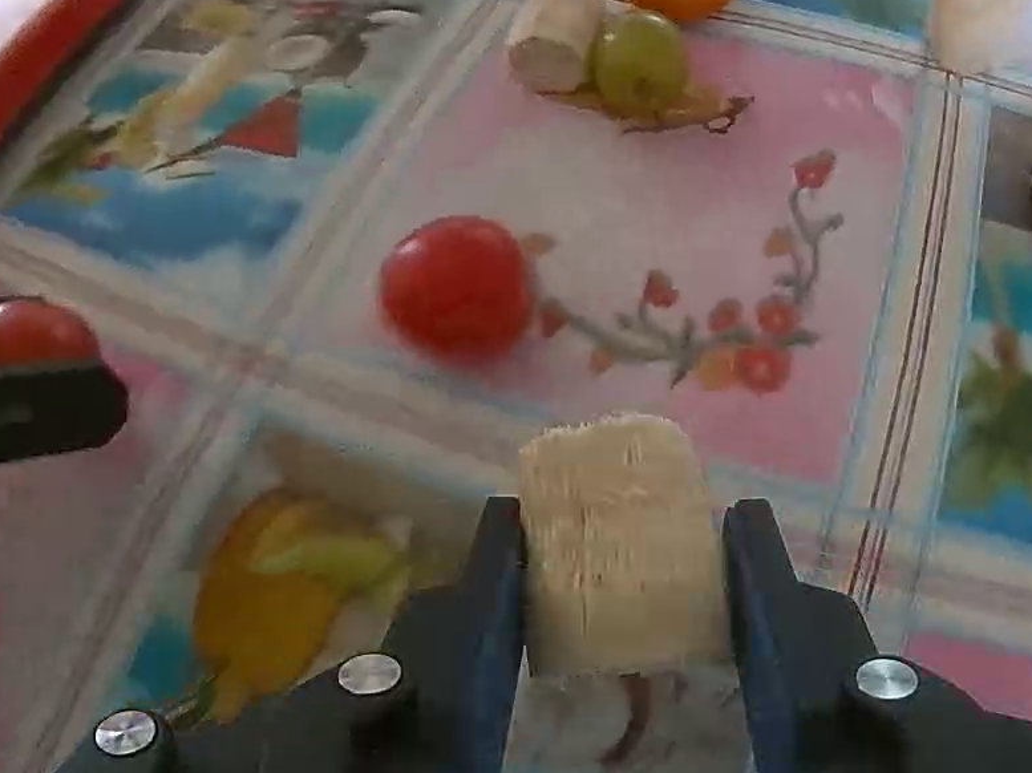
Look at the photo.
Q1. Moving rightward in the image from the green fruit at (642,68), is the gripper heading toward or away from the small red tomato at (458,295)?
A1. Away from.

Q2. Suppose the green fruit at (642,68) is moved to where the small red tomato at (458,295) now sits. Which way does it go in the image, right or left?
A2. Left.

